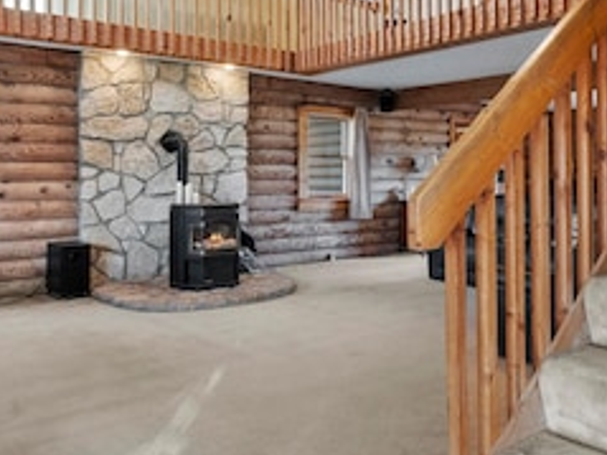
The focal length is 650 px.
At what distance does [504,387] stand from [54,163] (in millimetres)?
5464

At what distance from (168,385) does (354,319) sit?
180 cm

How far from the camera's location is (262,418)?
3137 millimetres

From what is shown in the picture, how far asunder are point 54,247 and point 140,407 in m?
3.28

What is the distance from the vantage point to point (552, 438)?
1.65 m

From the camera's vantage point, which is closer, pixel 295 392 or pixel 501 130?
pixel 501 130

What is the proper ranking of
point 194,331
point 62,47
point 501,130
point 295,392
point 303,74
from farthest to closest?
1. point 303,74
2. point 62,47
3. point 194,331
4. point 295,392
5. point 501,130

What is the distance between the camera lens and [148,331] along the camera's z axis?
4859 millimetres

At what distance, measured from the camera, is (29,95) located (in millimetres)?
6201

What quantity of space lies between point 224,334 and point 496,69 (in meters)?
4.01

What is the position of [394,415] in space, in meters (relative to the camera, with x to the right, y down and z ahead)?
(0.44, 0.85, 3.09)

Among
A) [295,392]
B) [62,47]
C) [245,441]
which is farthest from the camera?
[62,47]

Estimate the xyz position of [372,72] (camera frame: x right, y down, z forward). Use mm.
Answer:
(791, -1750, 7134)

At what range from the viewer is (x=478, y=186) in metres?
1.55

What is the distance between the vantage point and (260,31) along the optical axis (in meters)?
7.08

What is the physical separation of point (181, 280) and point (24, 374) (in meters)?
2.24

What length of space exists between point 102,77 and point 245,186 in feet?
5.85

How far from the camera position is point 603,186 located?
2009mm

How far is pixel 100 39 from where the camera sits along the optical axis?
19.6 feet

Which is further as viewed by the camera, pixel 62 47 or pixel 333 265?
pixel 333 265

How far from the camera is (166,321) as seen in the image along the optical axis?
5169 millimetres

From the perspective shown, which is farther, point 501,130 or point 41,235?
point 41,235

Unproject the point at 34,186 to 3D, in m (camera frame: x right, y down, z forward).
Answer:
(-2.41, -0.41, 6.30)
